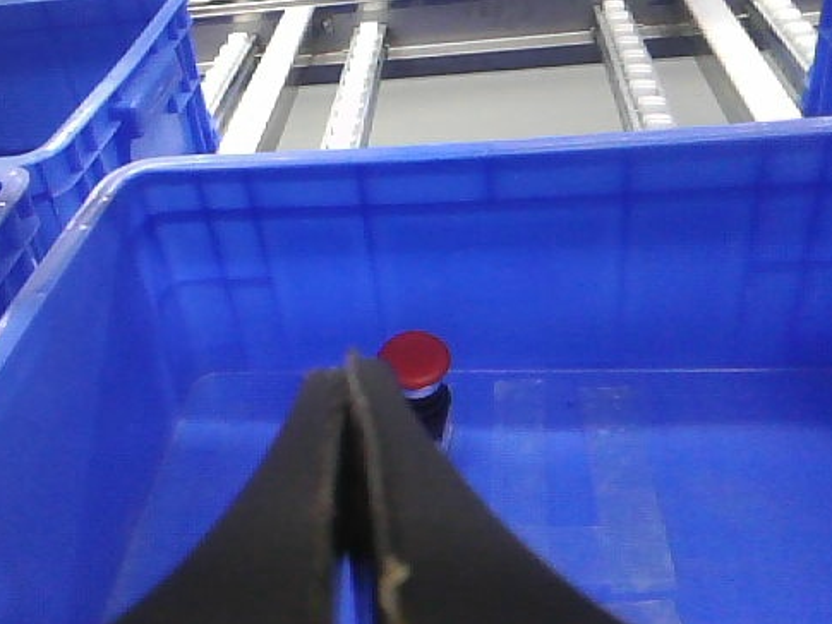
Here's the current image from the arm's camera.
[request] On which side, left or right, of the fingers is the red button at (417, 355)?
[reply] Right
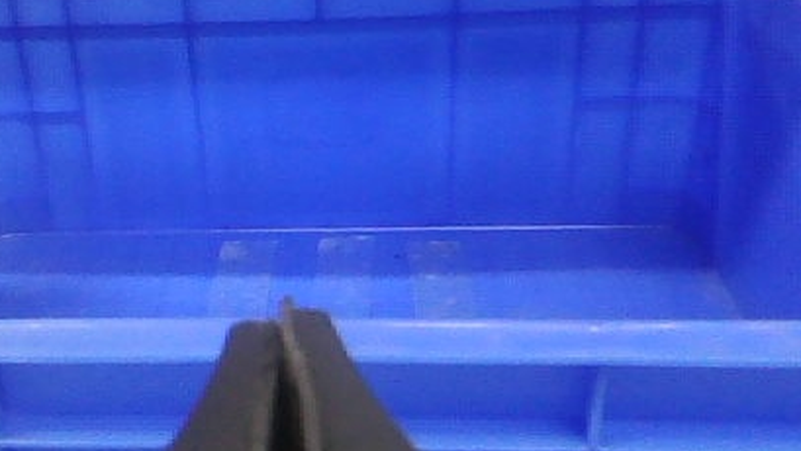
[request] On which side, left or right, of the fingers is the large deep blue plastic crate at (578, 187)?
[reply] Right
